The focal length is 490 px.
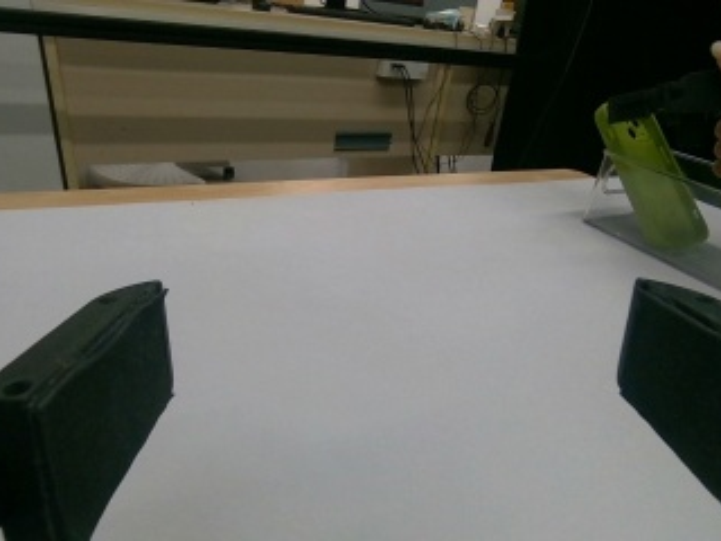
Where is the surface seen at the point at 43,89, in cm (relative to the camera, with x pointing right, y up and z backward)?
(-78.8, 45.2, -117.6)

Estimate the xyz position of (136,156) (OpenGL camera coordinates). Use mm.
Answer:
(-647, 329, -1381)

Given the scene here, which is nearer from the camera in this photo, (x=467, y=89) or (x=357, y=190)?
(x=357, y=190)

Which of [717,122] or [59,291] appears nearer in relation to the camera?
[59,291]

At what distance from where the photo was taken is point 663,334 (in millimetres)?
90

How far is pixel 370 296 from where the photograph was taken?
1.067ft

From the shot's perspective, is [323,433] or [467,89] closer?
[323,433]

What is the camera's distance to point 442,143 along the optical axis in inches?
71.29

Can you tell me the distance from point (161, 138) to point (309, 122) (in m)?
0.455

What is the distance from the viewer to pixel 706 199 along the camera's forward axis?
40.2 cm

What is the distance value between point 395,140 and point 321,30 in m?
0.473

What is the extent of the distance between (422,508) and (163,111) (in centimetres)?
140.3

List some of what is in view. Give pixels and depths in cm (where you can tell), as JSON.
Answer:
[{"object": "clear stand", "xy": [616, 192]}, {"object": "grey strip", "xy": [719, 271], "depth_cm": 40.1}]

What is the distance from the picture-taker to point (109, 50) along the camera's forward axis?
3.990ft

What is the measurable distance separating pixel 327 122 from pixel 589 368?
4.666 ft

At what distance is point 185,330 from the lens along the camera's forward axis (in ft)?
0.884

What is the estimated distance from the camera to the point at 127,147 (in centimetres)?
135.7

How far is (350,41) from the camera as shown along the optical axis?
1165 mm
